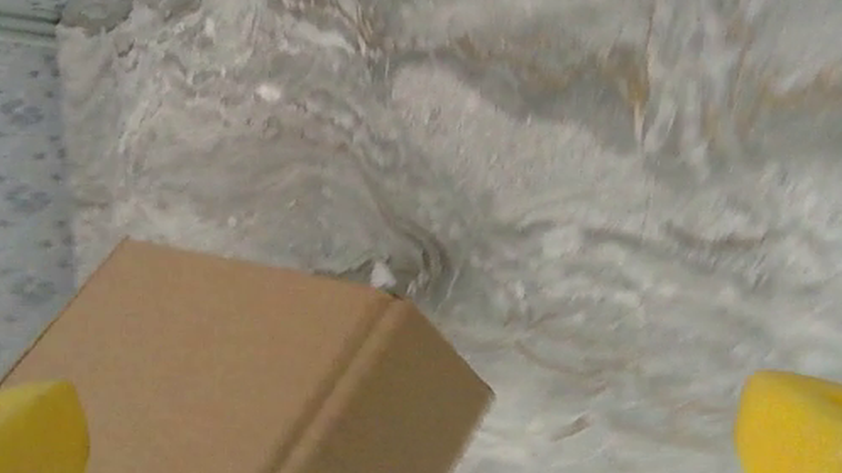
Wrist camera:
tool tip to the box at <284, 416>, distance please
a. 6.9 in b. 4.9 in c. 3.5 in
c

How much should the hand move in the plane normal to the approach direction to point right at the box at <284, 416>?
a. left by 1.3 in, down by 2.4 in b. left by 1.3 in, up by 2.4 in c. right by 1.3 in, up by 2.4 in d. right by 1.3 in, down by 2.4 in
a

